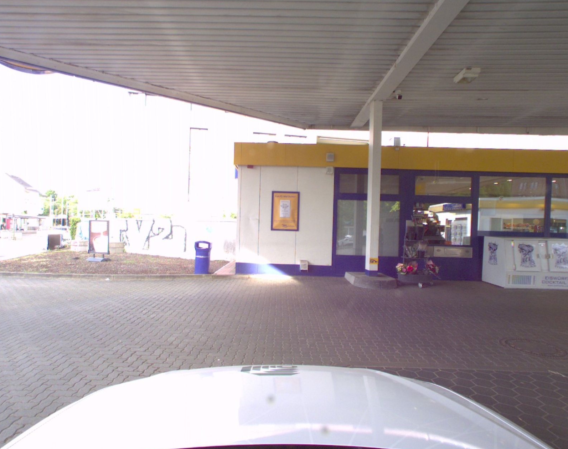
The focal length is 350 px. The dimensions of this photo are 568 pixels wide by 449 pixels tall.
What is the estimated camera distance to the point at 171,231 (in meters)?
16.2

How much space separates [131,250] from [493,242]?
16116 millimetres

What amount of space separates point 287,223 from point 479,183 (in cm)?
651

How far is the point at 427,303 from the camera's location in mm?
6789

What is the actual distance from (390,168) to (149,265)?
26.7 ft

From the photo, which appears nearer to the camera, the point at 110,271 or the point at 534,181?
the point at 110,271

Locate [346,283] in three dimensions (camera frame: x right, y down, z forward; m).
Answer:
(1.46, 1.40, 8.35)

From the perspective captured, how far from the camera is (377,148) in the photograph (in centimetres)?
859

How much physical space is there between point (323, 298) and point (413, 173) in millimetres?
4593

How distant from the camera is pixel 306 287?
7956 mm

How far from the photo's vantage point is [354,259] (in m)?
9.42

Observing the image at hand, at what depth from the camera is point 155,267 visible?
10.9 m

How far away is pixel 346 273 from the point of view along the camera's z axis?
30.3ft

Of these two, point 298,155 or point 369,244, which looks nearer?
point 369,244

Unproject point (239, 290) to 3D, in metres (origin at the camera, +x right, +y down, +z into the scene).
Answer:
(-1.00, 1.44, 7.61)

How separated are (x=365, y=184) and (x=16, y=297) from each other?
341 inches

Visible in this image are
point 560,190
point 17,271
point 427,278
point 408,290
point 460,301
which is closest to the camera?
point 460,301

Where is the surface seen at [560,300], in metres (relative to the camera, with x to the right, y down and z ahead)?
(5.68, 1.54, 7.44)

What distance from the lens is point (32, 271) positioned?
10.2 m

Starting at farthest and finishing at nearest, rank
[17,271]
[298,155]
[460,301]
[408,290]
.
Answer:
[17,271] → [298,155] → [408,290] → [460,301]

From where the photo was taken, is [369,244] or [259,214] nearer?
[369,244]

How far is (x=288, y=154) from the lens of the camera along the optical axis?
367 inches

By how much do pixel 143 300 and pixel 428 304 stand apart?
5543 mm
